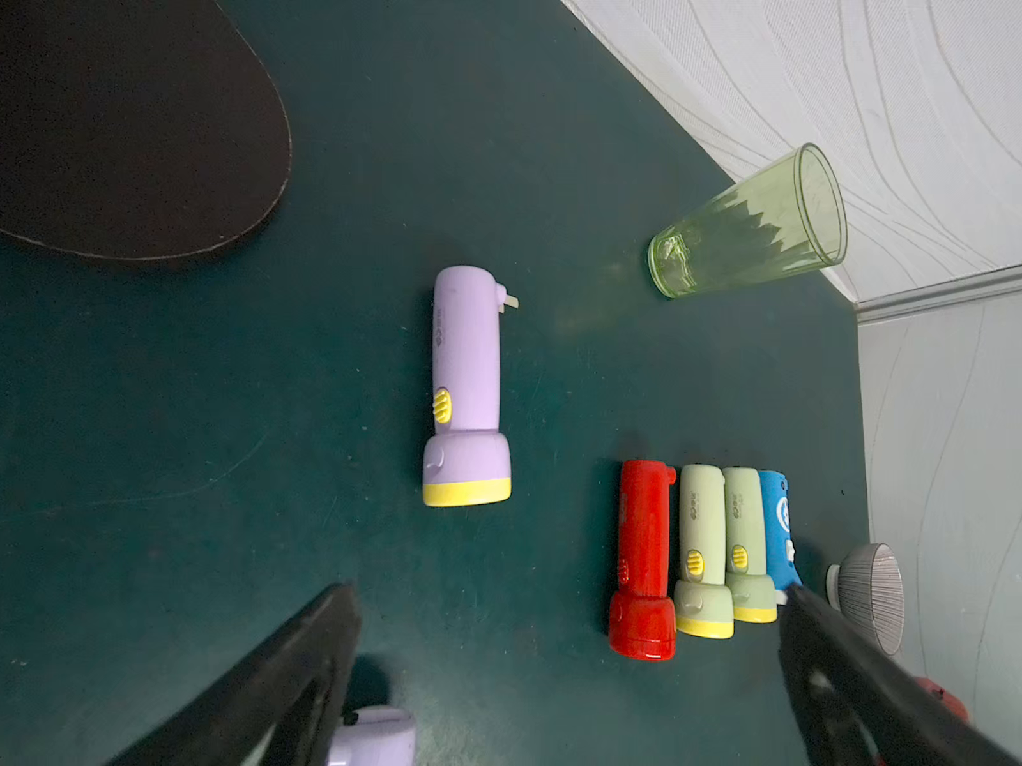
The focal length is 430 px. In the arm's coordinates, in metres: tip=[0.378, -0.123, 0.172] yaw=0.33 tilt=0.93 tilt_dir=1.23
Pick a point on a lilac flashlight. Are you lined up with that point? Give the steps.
Lilac flashlight: at (468, 448)
Going straight down, the gripper lands at: (365, 533)
Offset right in the image ≈ 0.034 m
Offset up in the image ≈ 0.039 m
Image right, in the arm's axes = (cos(yaw), sin(yaw)) = (cos(0.33), sin(0.33)) = (0.946, 0.324)
Image up, in the arm's axes = (-sin(yaw), cos(yaw)) = (-0.324, 0.946)
Move = offset right × image right + offset up × image up = 0.034 × (0.946, 0.324) + 0.039 × (-0.324, 0.946) = (0.020, 0.048) m
Target = tip + move = (0.378, -0.123) + (0.020, 0.048) = (0.398, -0.075) m
Length of the move = √(0.020² + 0.048²) = 0.052 m
Lined up (within 0.02 m)? 0.052 ≥ 0.02, so no
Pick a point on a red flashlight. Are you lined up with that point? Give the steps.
Red flashlight: at (642, 610)
Going straight down, the gripper lands at: (365, 533)
Offset right in the image ≈ 0.167 m
Offset up in the image ≈ -0.057 m
Image right, in the arm's axes = (cos(yaw), sin(yaw)) = (cos(0.33), sin(0.33)) = (0.946, 0.324)
Image up, in the arm's axes = (-sin(yaw), cos(yaw)) = (-0.324, 0.946)
Move = offset right × image right + offset up × image up = 0.167 × (0.946, 0.324) + (-0.057) × (-0.324, 0.946) = (0.176, 0.000) m
Target = tip + move = (0.378, -0.123) + (0.176, 0.000) = (0.554, -0.123) m
Length of the move = √(0.176² + 0.000²) = 0.176 m
Lined up (within 0.02 m)? 0.176 ≥ 0.02, so no
